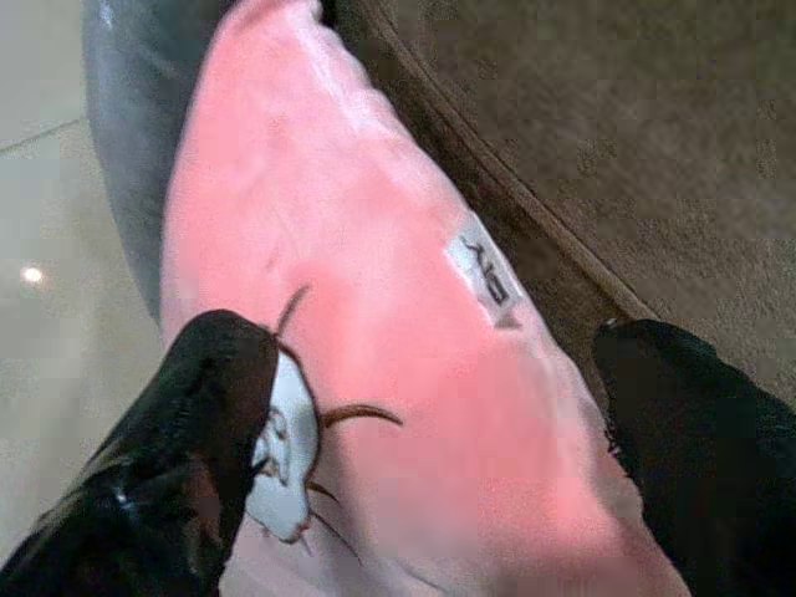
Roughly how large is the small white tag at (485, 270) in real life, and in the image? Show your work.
True size ≈ 2.4 cm
Endpoints: (459, 231), (512, 310)
Size in the image = √((512 − 459)² + (310 − 231)²) = 95 px
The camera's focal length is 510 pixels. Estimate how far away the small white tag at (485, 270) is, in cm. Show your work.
Depth = focal length × true size ÷ size in the image = 510 × 2.4 ÷ 95 = 12.9 cm
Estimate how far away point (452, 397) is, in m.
0.11
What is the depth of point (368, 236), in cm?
13.5
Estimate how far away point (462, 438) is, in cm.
11.0
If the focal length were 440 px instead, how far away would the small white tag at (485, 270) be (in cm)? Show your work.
Depth = focal length × true size ÷ size in the image = 440 × 2.4 ÷ 95 = 11.1 cm
